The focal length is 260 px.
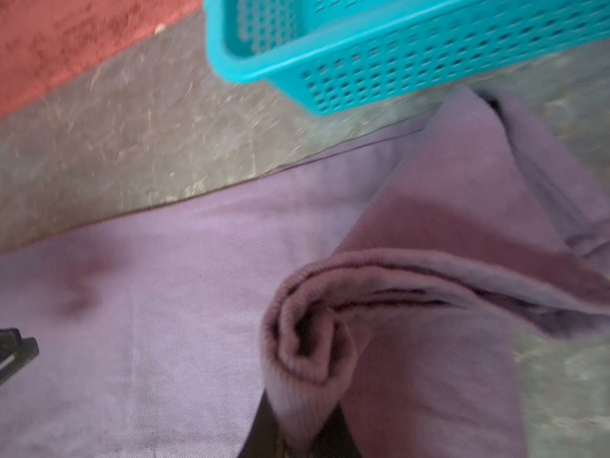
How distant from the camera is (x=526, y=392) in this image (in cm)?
16.3

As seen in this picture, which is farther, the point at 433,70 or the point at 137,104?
the point at 137,104

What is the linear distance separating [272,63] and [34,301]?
43.5 cm

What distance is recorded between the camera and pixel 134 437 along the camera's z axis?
0.24m

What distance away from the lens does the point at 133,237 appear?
292mm

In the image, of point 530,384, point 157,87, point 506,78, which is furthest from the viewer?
point 157,87

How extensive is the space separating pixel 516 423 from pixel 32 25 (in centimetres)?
66.7

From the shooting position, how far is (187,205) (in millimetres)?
274

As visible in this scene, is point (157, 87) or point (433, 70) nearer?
point (433, 70)

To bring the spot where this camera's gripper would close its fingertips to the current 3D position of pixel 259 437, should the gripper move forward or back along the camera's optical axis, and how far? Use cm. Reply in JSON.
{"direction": "back", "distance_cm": 3.5}

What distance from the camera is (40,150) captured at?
39.7 centimetres

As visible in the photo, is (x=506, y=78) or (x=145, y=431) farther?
(x=145, y=431)

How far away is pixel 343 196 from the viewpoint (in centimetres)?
22.0

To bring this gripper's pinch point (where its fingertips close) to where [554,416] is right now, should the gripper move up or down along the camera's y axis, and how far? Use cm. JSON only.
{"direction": "down", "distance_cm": 5.3}

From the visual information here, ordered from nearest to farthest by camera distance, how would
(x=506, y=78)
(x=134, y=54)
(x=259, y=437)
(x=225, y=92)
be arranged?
(x=259, y=437)
(x=506, y=78)
(x=225, y=92)
(x=134, y=54)

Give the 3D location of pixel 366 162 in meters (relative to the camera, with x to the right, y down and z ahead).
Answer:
(0.052, -0.053, 0.219)

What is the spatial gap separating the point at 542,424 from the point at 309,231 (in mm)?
183

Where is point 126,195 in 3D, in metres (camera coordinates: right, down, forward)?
(-0.223, -0.039, 0.309)

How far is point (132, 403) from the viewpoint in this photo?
0.808 feet

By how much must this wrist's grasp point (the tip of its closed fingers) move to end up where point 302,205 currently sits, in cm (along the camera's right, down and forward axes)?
(0.2, -6.9, 13.4)

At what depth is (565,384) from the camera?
0.16m

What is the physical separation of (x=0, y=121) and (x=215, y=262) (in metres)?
0.59

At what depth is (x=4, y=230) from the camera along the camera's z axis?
1.272 ft

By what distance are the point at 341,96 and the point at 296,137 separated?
2.34 inches

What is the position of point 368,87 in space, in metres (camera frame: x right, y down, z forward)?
(0.047, -0.099, 0.193)

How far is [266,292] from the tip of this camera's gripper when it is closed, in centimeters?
13.1

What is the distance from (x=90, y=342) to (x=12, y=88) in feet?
1.60
